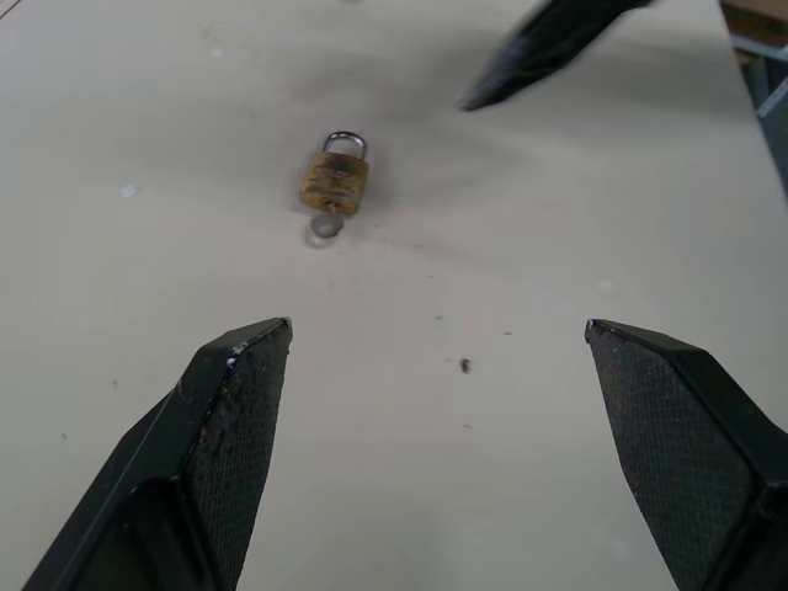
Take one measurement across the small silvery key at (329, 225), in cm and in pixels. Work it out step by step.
Physical size ≈ 1.2 cm
Edge pixels: (309, 225), (342, 225)
Size in pixels = 342 - 309 = 33 px
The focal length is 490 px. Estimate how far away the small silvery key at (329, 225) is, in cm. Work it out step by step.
Depth = focal length · physical size / size in pixels = 490 · 1.2 / 33 = 17.8 cm
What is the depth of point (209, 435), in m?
0.064
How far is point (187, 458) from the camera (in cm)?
5.9
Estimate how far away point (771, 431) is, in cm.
6.3
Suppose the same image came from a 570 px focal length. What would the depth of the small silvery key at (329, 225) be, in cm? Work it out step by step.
Depth = focal length · physical size / size in pixels = 570 · 1.2 / 33 = 20.7 cm
